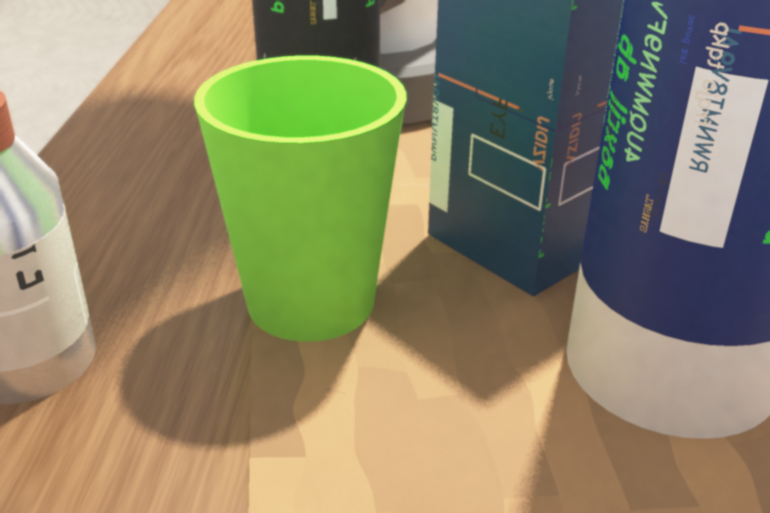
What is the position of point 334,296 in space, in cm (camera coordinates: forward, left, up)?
(31.8, 1.8, -1.5)

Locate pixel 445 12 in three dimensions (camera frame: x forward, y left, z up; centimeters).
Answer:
(33.2, -2.3, 9.3)

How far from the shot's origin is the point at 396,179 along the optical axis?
0.436 m

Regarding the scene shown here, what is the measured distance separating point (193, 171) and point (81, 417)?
17.4 centimetres

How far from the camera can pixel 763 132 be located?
228 mm

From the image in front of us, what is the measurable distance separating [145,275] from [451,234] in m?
0.131

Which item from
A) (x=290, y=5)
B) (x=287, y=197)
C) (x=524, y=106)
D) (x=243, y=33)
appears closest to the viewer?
(x=287, y=197)

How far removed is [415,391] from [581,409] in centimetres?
5.8

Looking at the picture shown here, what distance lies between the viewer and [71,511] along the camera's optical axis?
0.263 meters

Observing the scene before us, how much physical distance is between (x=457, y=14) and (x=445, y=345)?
125 mm

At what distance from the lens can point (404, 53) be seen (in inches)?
19.01

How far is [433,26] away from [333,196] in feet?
0.777

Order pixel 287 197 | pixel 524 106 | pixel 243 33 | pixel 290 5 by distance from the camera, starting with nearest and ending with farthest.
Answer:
pixel 287 197, pixel 524 106, pixel 290 5, pixel 243 33

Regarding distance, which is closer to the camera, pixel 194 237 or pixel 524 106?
pixel 524 106

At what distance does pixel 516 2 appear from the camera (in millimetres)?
304

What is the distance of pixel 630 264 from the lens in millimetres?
269

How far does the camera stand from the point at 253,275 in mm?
317

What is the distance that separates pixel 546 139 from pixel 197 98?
0.410 feet

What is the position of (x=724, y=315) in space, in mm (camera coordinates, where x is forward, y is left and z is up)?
(262, -102, -18)

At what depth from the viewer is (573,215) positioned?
1.139 feet

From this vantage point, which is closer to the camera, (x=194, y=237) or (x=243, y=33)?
(x=194, y=237)

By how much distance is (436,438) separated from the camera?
28.9 centimetres
